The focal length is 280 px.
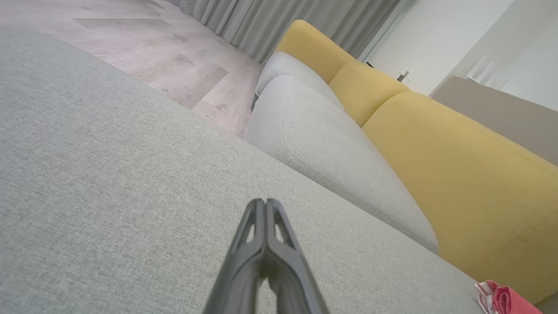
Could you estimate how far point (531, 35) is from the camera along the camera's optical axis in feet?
5.603

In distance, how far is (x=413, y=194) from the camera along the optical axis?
1029 millimetres

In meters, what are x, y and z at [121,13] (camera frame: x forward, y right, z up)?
(1.850, -1.061, 0.964)

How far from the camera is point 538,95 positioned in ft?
4.908

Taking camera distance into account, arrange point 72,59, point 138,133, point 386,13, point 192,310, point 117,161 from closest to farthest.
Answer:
point 192,310, point 117,161, point 138,133, point 72,59, point 386,13

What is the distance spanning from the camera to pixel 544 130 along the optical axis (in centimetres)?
109.0

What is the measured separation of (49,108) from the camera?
0.218 m

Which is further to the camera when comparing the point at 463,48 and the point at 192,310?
the point at 463,48

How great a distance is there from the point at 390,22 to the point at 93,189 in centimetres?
371.2

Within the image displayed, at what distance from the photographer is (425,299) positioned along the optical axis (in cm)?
32.3

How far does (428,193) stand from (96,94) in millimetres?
1012

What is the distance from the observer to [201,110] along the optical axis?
4.512 ft

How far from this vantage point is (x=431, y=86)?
6.231ft

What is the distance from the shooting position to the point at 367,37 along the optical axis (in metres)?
3.491

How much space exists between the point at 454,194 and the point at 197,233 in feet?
3.048

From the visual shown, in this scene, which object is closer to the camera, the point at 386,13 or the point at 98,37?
the point at 98,37

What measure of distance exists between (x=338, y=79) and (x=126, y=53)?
5.932ft

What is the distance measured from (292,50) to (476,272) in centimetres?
244.0

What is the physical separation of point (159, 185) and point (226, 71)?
7.154ft

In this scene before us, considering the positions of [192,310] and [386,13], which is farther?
[386,13]

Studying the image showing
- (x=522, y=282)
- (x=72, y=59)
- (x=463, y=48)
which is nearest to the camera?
(x=72, y=59)

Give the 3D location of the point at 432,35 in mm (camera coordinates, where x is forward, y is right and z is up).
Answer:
(2262, 1182, 935)

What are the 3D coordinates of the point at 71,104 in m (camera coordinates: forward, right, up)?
(0.240, -0.188, 0.049)
